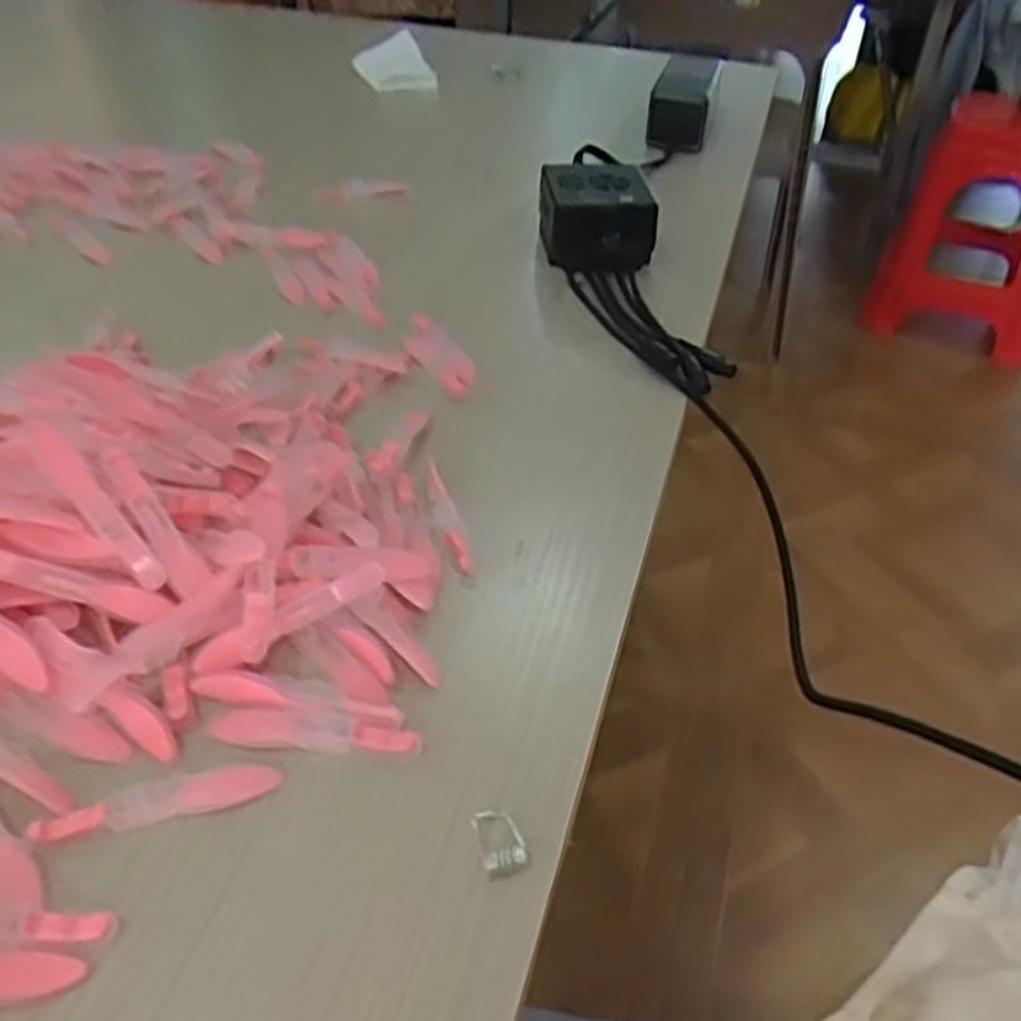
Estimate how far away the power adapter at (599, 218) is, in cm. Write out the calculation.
Opposite edges: (538, 216), (658, 216)
Real span ~ 9.2 cm
Span in the image = 658 - 538 = 120 px
Focal length ~ 890 px
Depth = focal length * real span / span in the image = 890 * 9.2 / 120 = 68.2 cm
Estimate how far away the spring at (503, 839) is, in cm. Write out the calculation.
Opposite edges: (486, 809), (505, 875)
Real span ~ 2.4 cm
Span in the image = sqrt((505 - 486)**2 + (875 - 809)**2) = 69 px
Depth = focal length * real span / span in the image = 890 * 2.4 / 69 = 31.0 cm
